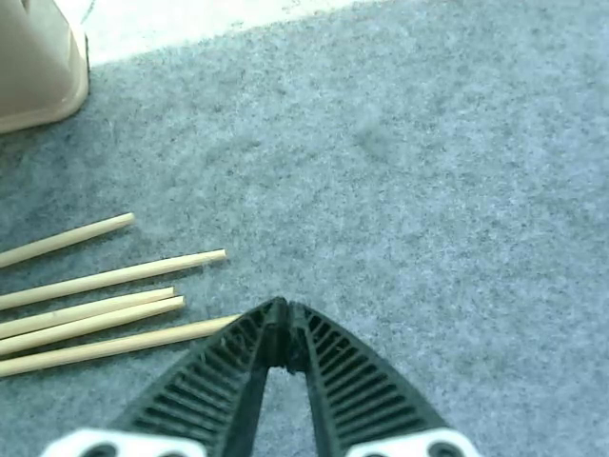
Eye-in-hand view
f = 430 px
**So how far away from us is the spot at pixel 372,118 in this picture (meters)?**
That's 0.205 meters.

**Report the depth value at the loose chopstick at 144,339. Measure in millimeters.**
The camera is 160 millimeters from the loose chopstick at 144,339.

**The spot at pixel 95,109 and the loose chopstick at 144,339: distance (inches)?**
Roughly 4.8 inches.

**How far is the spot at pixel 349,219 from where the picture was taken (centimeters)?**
It's roughly 18.3 centimeters from the lens.

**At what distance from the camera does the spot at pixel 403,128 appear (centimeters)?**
Roughly 20.1 centimeters.

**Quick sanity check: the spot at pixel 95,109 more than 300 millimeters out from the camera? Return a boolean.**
false

